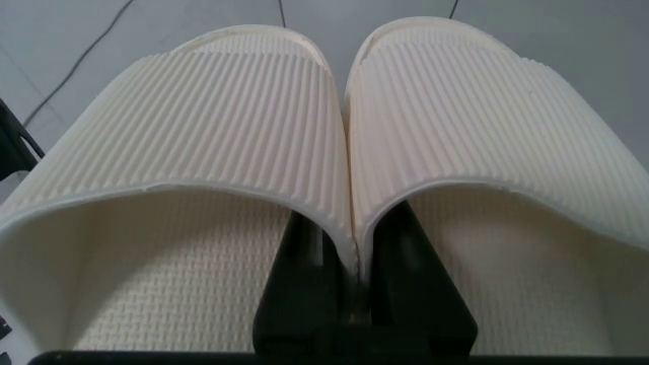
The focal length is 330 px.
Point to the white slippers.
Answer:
(242,132)

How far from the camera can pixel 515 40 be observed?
0.365m
